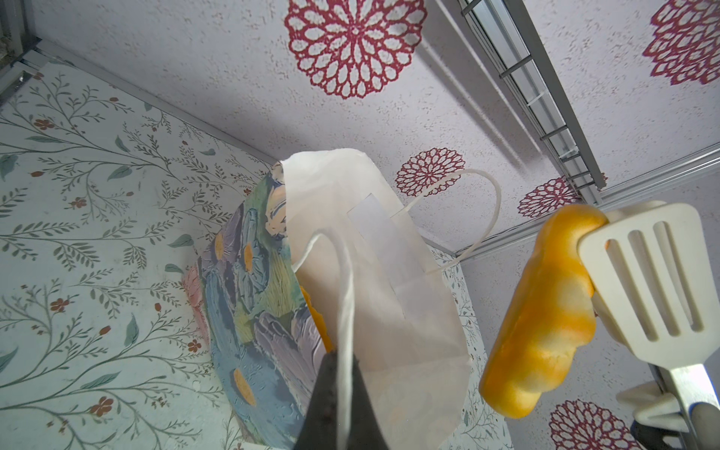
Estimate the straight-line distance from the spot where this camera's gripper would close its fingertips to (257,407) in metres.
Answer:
0.19

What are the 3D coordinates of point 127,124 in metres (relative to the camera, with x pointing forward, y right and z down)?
(0.382, -0.321, -0.140)

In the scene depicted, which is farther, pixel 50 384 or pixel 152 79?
pixel 152 79

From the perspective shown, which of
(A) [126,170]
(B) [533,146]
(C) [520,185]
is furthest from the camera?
(C) [520,185]

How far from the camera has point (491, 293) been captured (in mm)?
894

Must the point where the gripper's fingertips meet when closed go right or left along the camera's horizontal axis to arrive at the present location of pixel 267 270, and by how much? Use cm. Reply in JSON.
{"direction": "left", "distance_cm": 4.0}

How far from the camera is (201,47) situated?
0.38 meters

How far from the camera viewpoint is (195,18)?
0.35 meters

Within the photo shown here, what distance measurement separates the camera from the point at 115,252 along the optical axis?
310 mm

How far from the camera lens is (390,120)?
0.51 metres

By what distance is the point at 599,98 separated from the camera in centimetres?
47.9

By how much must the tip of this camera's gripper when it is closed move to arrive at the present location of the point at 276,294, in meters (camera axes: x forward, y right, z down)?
(0.048, -0.035, -0.013)

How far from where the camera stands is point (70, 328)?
261 millimetres

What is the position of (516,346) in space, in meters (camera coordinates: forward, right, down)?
(0.143, 0.101, 0.066)

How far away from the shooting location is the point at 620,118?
0.52m

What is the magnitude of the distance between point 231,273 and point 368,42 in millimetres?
382

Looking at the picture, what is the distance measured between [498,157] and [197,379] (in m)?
0.71

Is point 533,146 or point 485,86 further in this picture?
point 533,146

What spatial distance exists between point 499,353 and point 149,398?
34.9cm

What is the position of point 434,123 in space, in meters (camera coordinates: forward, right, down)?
(0.517, 0.195, -0.192)

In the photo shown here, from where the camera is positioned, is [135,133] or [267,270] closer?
[267,270]

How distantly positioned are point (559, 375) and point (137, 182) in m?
0.48

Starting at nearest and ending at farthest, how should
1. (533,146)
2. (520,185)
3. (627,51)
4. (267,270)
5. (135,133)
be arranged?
1. (267,270)
2. (135,133)
3. (627,51)
4. (533,146)
5. (520,185)

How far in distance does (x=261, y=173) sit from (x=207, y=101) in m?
0.15

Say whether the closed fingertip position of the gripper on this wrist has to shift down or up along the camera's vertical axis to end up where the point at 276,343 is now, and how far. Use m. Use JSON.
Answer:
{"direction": "down", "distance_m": 0.020}

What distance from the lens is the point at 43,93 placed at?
32.9cm

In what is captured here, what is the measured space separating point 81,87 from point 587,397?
4.009 feet
